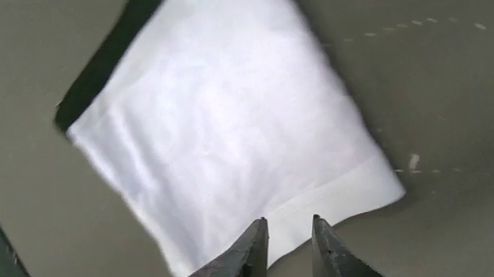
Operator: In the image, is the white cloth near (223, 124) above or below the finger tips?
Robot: above
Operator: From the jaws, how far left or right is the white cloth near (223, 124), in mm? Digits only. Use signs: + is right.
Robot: -45
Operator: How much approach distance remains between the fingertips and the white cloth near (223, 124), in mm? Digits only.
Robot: 103
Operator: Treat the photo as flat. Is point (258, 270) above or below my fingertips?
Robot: below
